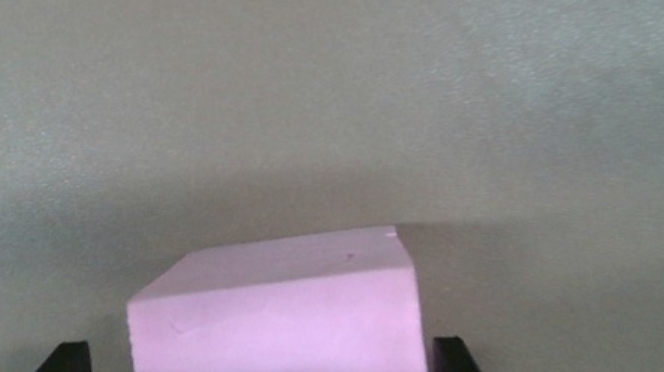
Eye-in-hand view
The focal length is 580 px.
the small pink foam cube at <280, 350> distance (gripper tips) = 53 millimeters
